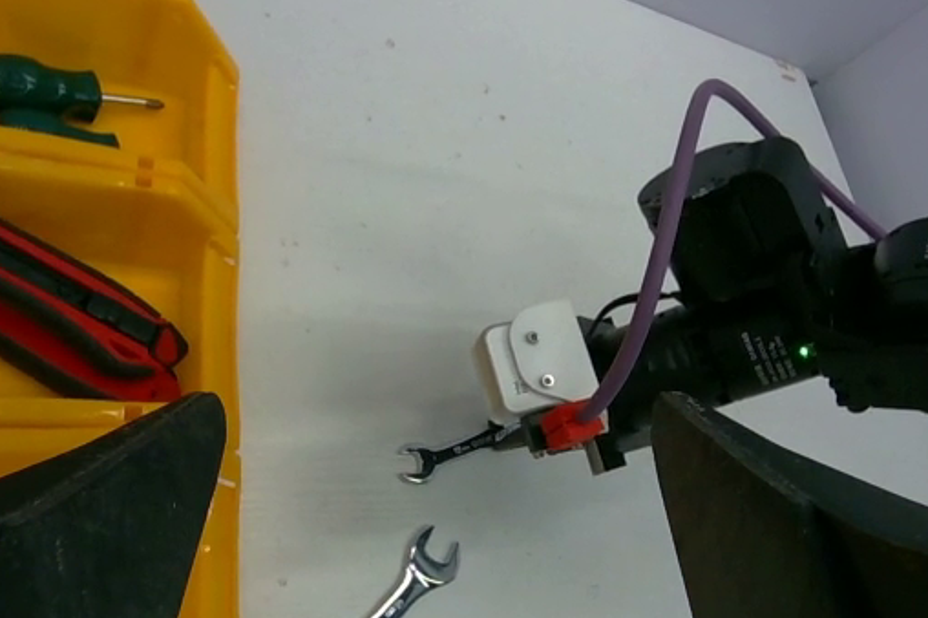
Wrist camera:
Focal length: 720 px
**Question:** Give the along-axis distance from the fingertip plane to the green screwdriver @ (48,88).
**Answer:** approximately 10 inches

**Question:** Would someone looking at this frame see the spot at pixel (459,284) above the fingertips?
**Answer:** yes

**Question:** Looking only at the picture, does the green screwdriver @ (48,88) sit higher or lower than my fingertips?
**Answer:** higher

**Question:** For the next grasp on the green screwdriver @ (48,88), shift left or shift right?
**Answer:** left

